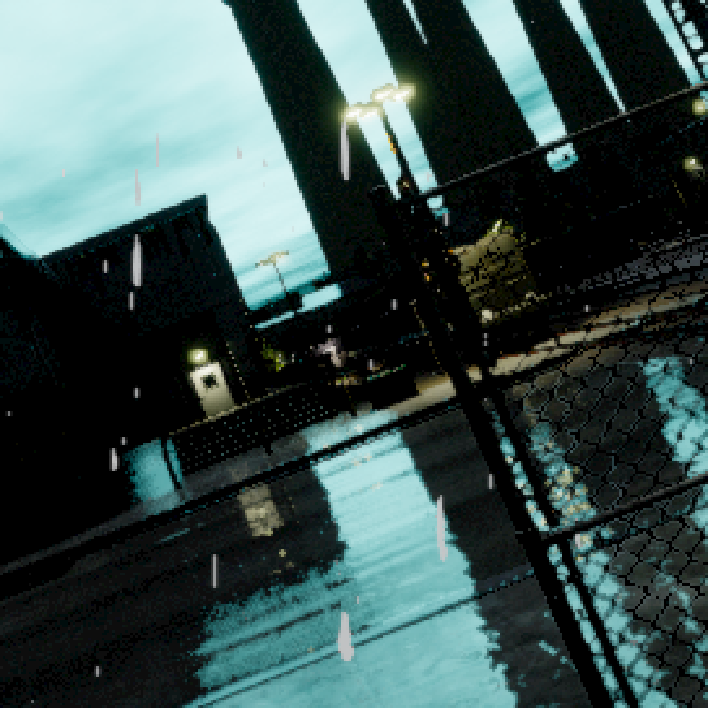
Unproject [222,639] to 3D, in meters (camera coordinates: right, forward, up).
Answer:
(-1.71, 10.30, -3.44)

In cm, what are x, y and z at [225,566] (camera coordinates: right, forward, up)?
(-234, 1437, -359)

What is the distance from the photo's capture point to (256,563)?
13743 millimetres

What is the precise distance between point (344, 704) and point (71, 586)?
42.3 ft

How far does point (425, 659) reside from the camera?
7.02 metres

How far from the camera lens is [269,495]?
20.6 metres

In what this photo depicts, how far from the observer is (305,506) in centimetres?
1736

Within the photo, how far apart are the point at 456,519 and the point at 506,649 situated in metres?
5.44

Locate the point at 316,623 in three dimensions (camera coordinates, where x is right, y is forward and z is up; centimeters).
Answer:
(-55, 972, -298)

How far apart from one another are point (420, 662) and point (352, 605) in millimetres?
3024

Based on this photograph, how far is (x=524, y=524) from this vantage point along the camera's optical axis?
3.88 m

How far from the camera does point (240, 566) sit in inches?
550

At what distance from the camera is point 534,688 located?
601 centimetres

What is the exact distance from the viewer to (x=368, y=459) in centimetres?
2064

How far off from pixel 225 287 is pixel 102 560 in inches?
1531

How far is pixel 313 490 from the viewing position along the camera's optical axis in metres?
18.9

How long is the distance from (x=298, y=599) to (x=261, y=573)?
2.16 m

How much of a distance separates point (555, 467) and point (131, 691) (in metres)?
6.87
